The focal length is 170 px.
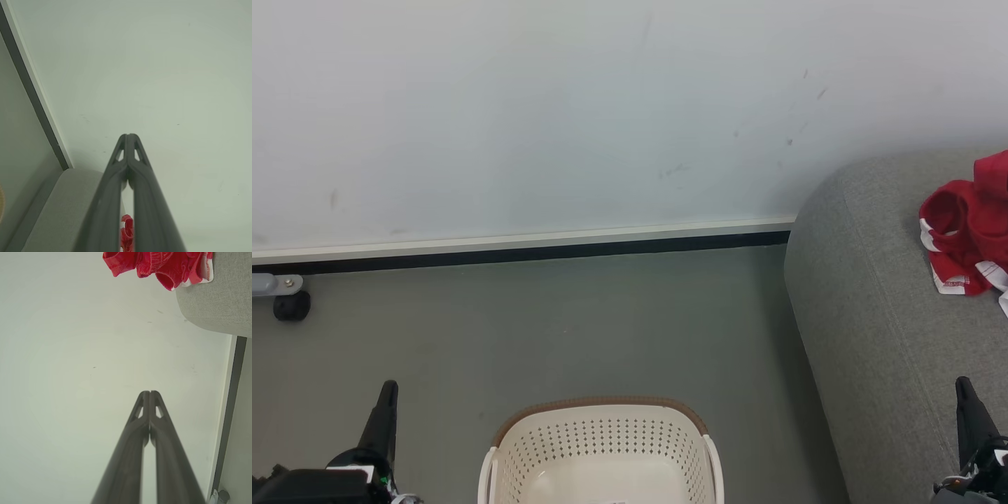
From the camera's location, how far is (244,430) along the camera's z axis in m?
0.635

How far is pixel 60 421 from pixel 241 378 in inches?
31.34

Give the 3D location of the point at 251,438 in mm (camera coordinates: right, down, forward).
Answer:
(506, 247, 589)

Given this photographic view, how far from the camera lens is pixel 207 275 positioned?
23.0 cm

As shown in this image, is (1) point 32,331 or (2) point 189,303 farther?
(1) point 32,331

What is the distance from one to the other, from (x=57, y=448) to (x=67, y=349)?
18.20 inches

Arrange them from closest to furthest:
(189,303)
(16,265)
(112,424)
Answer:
1. (189,303)
2. (16,265)
3. (112,424)

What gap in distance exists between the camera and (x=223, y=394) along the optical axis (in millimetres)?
686

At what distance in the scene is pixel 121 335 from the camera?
0.633 m

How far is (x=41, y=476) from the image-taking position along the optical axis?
2.864 ft

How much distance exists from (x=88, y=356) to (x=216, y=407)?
59.2 centimetres

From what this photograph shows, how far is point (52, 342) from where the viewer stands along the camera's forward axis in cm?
64.7

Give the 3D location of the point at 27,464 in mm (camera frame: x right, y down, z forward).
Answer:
(-462, 405, 838)

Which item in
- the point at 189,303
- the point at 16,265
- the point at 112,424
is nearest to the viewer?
the point at 189,303

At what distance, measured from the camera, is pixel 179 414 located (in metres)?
0.737

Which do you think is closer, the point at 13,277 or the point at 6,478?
the point at 13,277

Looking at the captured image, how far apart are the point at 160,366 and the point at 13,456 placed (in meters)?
0.778

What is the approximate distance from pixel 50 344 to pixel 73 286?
0.690 feet

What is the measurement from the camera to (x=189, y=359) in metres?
0.648

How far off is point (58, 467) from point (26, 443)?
197 mm

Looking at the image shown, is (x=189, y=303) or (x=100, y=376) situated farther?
(x=100, y=376)

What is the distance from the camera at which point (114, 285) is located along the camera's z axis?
1.899ft

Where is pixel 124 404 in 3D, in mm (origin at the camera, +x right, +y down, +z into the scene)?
(-6, 114, 731)
